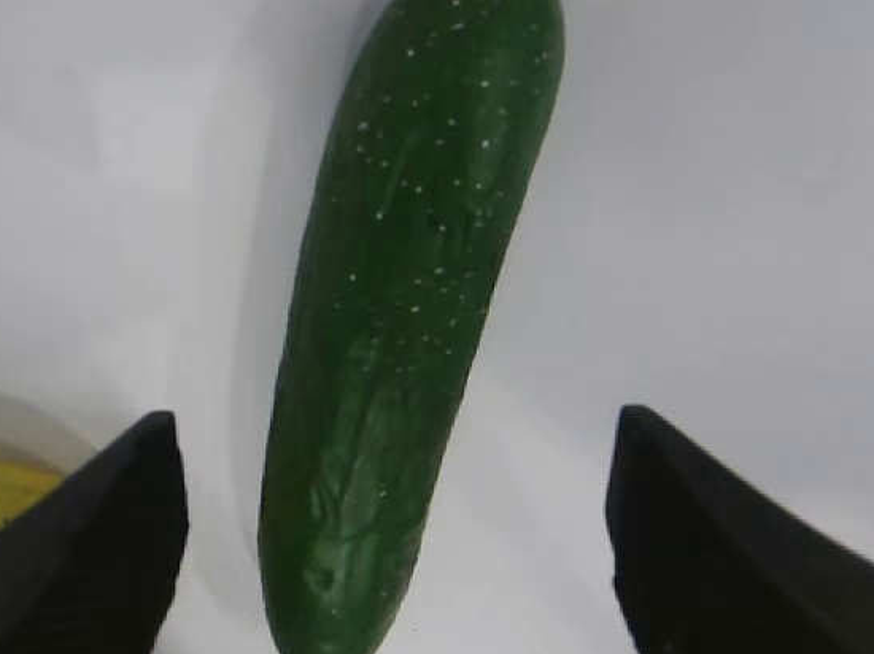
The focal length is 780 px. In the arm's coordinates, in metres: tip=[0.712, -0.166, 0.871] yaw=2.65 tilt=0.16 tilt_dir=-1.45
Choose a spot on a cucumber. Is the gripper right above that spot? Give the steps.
Cucumber: pixel (412, 330)
Spot straight below the gripper: (405, 371)
Offset right in the image ≈ 0.002 m
Offset up in the image ≈ 0.009 m
Image right, in the arm's axes = (cos(yaw), sin(yaw)) = (cos(2.65), sin(2.65)) = (-0.882, 0.472)
Image up, in the arm's axes = (-sin(yaw), cos(yaw)) = (-0.472, -0.882)
Move = offset right · image right + offset up · image up = 0.002 · (-0.882, 0.472) + 0.009 · (-0.472, -0.882) = (-0.006, -0.007) m
New position = tip + move = (0.712, -0.166) + (-0.006, -0.007) = (0.706, -0.173) m
Distance to move = √((-0.006)² + (-0.007)²) = 0.009 m
Lined up (within 0.02 m)? 0.009 < 0.02, so yes
